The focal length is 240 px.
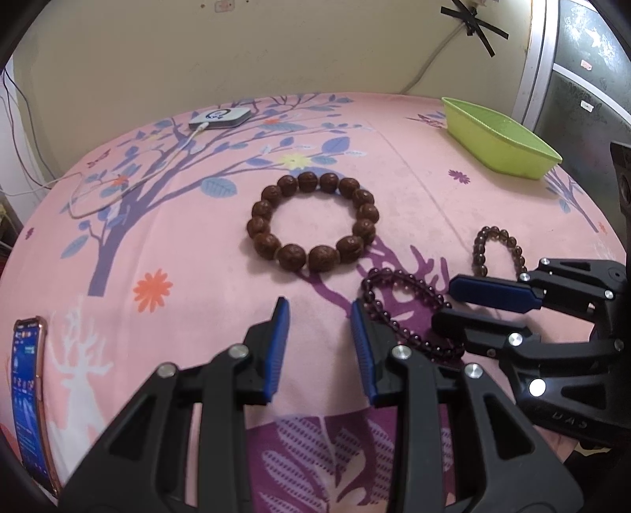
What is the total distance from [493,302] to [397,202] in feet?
0.36

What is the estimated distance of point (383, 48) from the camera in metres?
0.34

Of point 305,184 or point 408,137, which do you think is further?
point 408,137

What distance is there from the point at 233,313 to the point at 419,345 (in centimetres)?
10.0

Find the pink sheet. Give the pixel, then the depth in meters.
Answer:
(414, 190), 0.199 meters

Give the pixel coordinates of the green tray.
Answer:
(501, 154)

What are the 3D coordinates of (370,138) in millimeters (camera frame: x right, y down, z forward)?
(63, -134, 269)

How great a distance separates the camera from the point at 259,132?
28.0cm

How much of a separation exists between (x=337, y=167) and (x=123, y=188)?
0.805 feet

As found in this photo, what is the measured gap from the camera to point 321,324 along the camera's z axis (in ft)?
0.40

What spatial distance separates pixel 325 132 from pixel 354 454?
0.31 meters

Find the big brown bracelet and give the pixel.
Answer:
(292,257)

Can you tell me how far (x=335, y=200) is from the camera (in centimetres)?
18.6

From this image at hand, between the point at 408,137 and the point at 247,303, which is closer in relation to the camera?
the point at 247,303

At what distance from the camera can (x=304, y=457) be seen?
80mm

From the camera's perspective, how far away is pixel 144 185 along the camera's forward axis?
0.687 feet

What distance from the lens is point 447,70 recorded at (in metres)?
0.37

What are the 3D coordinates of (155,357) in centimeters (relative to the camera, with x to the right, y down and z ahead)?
(-9.0, 6.0, 10.3)

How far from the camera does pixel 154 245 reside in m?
0.15

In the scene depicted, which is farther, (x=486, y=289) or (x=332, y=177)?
(x=332, y=177)
